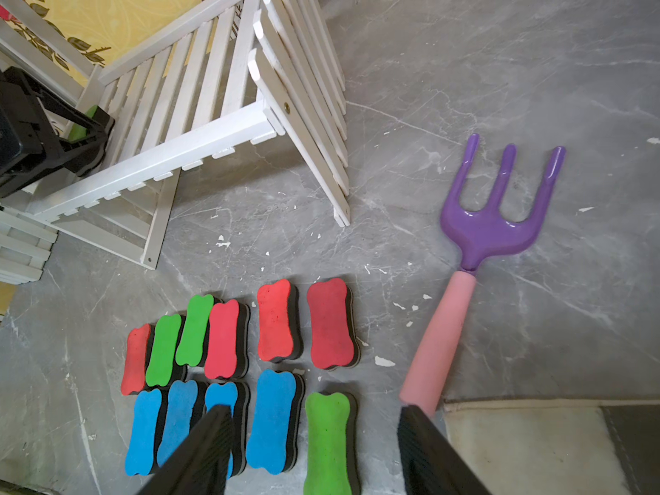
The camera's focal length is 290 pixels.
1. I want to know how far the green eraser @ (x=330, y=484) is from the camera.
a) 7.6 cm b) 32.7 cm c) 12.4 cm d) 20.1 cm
d
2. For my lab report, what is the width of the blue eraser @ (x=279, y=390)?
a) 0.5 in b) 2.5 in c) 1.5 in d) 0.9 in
c
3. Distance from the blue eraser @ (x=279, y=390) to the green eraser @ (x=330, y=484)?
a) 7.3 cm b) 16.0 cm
a
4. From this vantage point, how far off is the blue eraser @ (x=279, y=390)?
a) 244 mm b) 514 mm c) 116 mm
a
